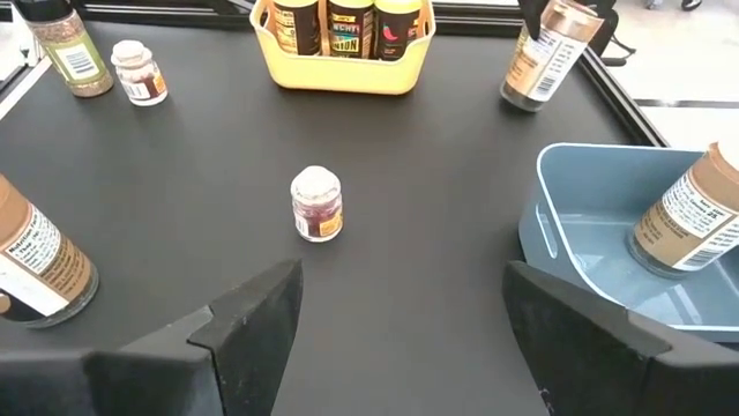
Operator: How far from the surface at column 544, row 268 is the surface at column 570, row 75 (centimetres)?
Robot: 37.3 cm
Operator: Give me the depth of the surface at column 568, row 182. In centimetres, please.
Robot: 32.3 cm
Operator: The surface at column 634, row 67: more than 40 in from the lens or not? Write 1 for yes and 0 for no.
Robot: 1
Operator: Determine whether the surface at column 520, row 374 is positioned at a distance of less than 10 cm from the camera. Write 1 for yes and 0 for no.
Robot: 0
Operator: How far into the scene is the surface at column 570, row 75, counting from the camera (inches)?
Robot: 20.5 in
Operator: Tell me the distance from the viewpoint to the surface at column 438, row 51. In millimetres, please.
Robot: 536 mm
